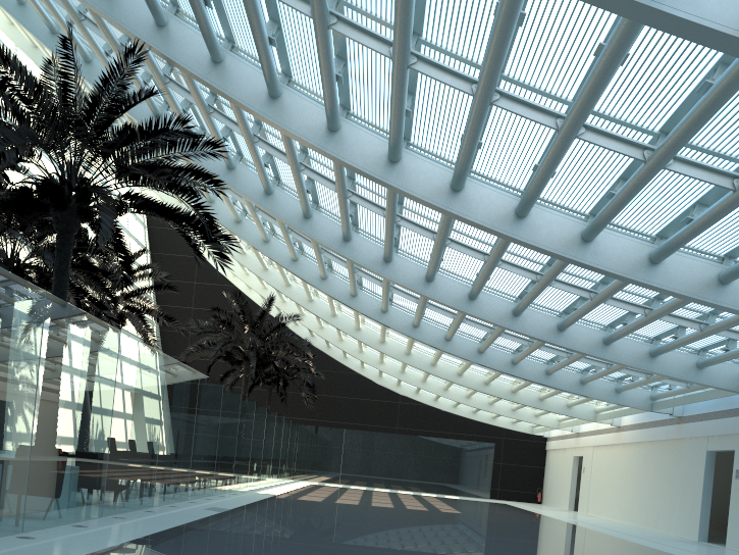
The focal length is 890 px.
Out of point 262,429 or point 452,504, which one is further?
point 452,504

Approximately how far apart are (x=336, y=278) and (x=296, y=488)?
10.5m

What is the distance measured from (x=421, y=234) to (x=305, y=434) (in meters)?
26.9

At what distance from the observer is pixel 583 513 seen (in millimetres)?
33393

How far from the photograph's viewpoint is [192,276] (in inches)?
1742

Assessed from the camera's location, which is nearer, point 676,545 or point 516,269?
point 516,269

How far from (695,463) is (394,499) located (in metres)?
11.4

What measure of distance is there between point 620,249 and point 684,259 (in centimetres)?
87

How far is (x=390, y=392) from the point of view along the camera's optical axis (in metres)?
43.0

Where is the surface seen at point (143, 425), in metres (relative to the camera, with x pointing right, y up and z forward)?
(-3.60, -2.32, 13.85)

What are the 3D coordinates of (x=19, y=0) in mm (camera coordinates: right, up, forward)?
(-7395, 5743, 19874)

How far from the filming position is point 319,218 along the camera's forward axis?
1904 cm

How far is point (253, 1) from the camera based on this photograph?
1058 centimetres

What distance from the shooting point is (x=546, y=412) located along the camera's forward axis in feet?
111

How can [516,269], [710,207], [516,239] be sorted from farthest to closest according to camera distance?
[516,269], [516,239], [710,207]

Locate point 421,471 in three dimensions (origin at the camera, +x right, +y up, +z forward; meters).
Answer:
(2.48, -8.99, 40.92)

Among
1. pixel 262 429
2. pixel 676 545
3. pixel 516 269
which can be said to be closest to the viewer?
pixel 516 269

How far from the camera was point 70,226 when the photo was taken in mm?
13278

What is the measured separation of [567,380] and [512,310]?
6.59m

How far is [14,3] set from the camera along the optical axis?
2005 cm

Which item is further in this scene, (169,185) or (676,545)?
(676,545)

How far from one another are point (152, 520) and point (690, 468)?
15594mm

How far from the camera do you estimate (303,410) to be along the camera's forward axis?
42.8 metres
